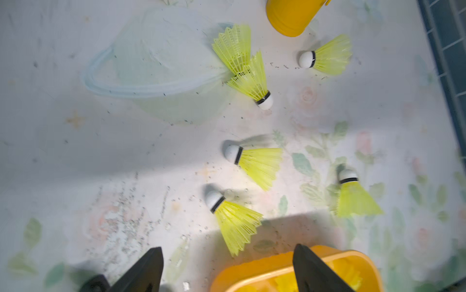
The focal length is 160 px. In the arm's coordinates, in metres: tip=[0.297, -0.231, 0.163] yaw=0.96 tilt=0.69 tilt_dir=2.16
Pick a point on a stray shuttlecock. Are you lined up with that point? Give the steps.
Stray shuttlecock: pixel (329, 59)
Going straight down, the gripper lands at: (198, 209)
Error right in the picture ≈ 0.228 m
Error up in the picture ≈ 0.246 m
Picture right, in the arm's axes = (cos(yaw), sin(yaw)) = (cos(0.96), sin(0.96)) = (0.574, 0.819)
Picture up, in the arm's axes = (-sin(yaw), cos(yaw)) = (-0.819, 0.574)
Move = error right · picture right + error up · picture up = 0.228 · (0.574, 0.819) + 0.246 · (-0.819, 0.574) = (-0.071, 0.328) m
Goal = tip + move = (0.297, -0.231) + (-0.071, 0.328) = (0.226, 0.097) m
Length of the move = √((-0.071)² + 0.328²) = 0.336 m
Lined up (within 0.02 m)? 0.336 ≥ 0.02, so no
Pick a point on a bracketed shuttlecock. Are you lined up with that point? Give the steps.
Bracketed shuttlecock: pixel (232, 45)
Going straight down, the gripper lands at: (198, 209)
Error right in the picture ≈ 0.039 m
Error up in the picture ≈ 0.226 m
Picture right, in the arm's axes = (cos(yaw), sin(yaw)) = (cos(0.96), sin(0.96)) = (0.574, 0.819)
Picture up, in the arm's axes = (-sin(yaw), cos(yaw)) = (-0.819, 0.574)
Move = error right · picture right + error up · picture up = 0.039 · (0.574, 0.819) + 0.226 · (-0.819, 0.574) = (-0.163, 0.162) m
Goal = tip + move = (0.297, -0.231) + (-0.163, 0.162) = (0.134, -0.069) m
Length of the move = √((-0.163)² + 0.162²) = 0.230 m
Lined up (within 0.02 m)? 0.230 ≥ 0.02, so no
